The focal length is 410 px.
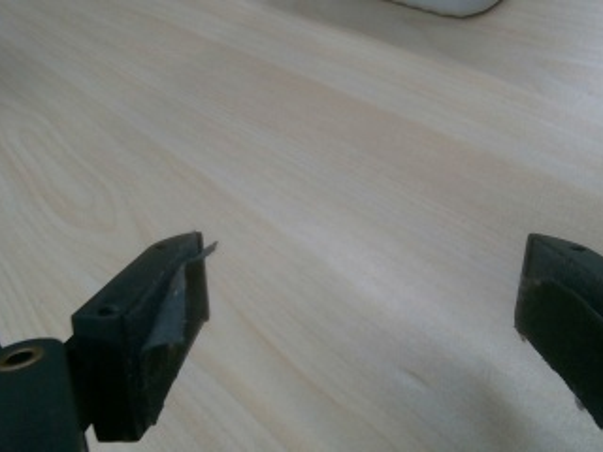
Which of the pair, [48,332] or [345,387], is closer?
[345,387]

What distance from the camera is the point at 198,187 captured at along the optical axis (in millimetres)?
202

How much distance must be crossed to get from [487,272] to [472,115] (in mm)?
80

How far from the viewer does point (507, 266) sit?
0.143 metres

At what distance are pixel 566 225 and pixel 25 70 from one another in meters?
0.364

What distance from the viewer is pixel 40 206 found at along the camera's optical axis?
0.731 ft

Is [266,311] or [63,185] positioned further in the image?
[63,185]

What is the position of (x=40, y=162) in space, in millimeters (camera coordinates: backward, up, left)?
(-245, 37, 151)

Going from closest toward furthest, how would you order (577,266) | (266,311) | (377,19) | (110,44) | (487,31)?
1. (577,266)
2. (266,311)
3. (487,31)
4. (377,19)
5. (110,44)

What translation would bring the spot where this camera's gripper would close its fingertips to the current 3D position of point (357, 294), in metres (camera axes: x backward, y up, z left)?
(-0.039, -0.019, -0.006)

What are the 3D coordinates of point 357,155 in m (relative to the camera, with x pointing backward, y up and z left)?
(-0.188, 0.033, -0.026)

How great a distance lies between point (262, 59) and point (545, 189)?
17.4 cm

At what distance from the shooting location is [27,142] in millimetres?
260

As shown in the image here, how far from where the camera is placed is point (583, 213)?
0.480ft

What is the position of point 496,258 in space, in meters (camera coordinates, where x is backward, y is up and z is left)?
(-0.145, -0.012, -0.071)

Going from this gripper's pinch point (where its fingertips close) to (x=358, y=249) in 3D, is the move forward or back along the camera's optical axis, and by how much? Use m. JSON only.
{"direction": "forward", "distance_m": 0.050}

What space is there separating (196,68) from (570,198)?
219 mm

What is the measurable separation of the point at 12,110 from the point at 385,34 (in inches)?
9.88

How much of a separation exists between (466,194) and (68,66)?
289mm

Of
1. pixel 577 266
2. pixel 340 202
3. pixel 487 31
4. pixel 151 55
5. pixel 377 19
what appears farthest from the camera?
pixel 151 55

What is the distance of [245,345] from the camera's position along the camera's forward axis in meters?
0.151

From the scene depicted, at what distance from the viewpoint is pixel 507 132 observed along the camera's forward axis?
175 mm

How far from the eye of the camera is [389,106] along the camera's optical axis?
0.660 feet

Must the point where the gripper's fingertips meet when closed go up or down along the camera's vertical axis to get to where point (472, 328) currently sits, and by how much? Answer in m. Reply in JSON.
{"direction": "down", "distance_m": 0.028}

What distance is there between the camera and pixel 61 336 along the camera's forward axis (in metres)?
0.173

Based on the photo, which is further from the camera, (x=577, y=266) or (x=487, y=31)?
(x=487, y=31)

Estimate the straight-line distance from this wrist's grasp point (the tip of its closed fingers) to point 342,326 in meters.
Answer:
0.045
